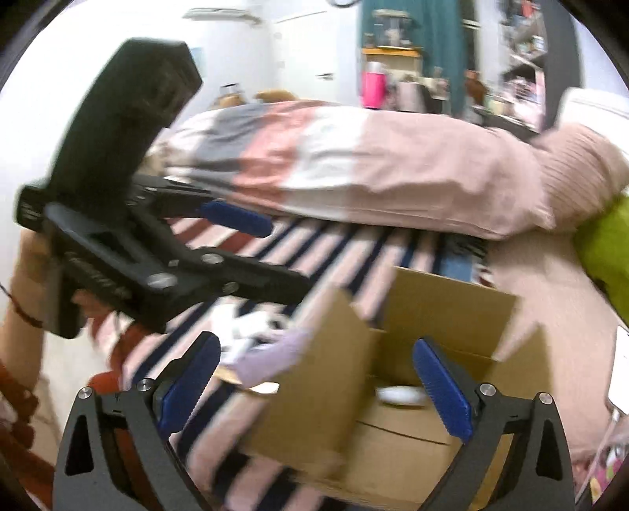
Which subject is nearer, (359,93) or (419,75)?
(419,75)

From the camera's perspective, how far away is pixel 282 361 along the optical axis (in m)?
0.293

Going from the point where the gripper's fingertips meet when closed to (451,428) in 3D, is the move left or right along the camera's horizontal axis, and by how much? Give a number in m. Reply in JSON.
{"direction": "right", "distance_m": 0.051}

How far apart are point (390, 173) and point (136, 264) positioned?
473mm

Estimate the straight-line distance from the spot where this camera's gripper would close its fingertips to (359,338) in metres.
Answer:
0.103

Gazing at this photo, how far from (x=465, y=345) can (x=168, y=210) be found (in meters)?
0.282

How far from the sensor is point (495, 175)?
332 millimetres

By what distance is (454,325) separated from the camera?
0.193 m

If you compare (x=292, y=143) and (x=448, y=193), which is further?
(x=292, y=143)

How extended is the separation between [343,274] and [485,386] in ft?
1.247

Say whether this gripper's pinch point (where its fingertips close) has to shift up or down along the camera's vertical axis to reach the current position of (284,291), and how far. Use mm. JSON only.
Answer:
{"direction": "up", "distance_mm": 25}

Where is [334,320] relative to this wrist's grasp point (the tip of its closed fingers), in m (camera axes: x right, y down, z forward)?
(0.015, 0.006, 0.061)

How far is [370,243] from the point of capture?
510 mm

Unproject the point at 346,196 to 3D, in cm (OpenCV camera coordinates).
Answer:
(7.0, -15.2, 49.6)

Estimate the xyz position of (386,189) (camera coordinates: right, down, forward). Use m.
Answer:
(0.144, -0.156, 0.449)

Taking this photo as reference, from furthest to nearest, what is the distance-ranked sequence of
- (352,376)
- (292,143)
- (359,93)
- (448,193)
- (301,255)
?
(359,93) > (292,143) > (301,255) > (448,193) > (352,376)

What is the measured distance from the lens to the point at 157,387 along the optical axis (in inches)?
2.61

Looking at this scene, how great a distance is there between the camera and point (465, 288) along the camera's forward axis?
7.10 inches

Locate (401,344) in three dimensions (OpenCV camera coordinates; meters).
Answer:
(0.090, 0.079, 0.229)

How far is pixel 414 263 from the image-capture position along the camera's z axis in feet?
1.484

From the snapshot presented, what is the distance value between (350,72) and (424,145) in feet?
8.988

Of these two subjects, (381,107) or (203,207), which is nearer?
(203,207)

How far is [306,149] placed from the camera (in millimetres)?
540

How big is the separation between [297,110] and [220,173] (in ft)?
0.962

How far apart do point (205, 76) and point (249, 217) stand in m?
2.812

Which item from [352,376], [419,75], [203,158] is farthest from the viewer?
[419,75]

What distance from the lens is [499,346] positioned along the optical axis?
0.173m
